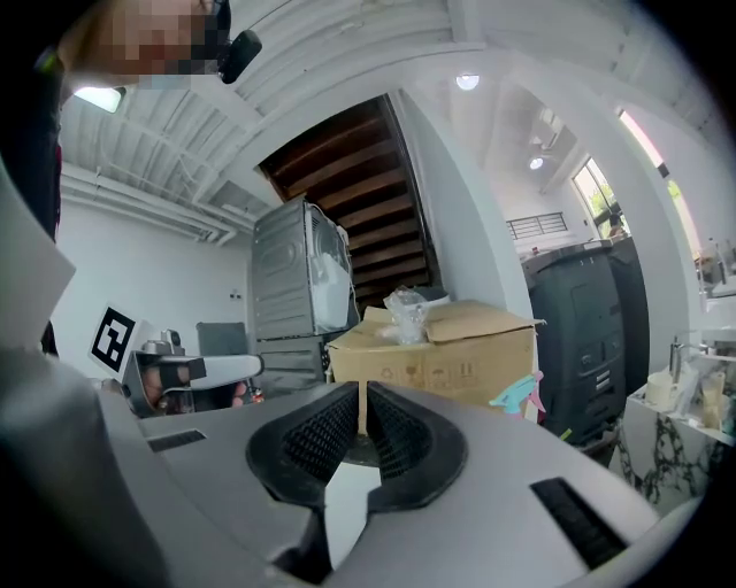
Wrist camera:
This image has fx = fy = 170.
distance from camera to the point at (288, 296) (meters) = 0.89
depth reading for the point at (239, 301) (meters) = 2.19
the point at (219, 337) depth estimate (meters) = 1.63
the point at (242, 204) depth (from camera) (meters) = 1.78
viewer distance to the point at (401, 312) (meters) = 0.54
